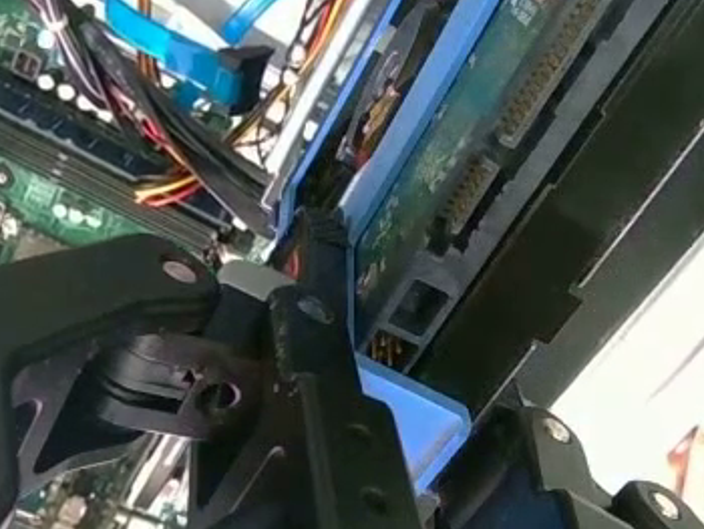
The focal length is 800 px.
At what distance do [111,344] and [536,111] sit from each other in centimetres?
6.5

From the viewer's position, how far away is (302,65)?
26.2 centimetres

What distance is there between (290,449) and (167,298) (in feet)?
0.093

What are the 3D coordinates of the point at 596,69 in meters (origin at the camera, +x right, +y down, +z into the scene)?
(0.032, -0.026, 0.109)

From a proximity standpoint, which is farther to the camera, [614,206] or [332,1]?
[332,1]

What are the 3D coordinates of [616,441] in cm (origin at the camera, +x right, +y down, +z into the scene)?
(15.2, 10.2, 45.5)

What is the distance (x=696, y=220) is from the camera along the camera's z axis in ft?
0.675

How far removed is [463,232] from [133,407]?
5.4cm

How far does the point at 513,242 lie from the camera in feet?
0.393

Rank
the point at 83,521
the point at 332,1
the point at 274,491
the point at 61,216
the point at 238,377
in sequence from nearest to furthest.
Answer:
the point at 274,491 → the point at 238,377 → the point at 332,1 → the point at 61,216 → the point at 83,521

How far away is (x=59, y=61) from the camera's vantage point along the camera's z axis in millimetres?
340

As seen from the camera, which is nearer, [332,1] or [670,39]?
[670,39]

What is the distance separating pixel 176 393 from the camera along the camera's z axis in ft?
0.338

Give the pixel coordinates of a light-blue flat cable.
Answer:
(163, 45)

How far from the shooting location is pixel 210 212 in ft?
1.174

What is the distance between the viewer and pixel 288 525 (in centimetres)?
7.9

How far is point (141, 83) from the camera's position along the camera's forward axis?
0.293 metres
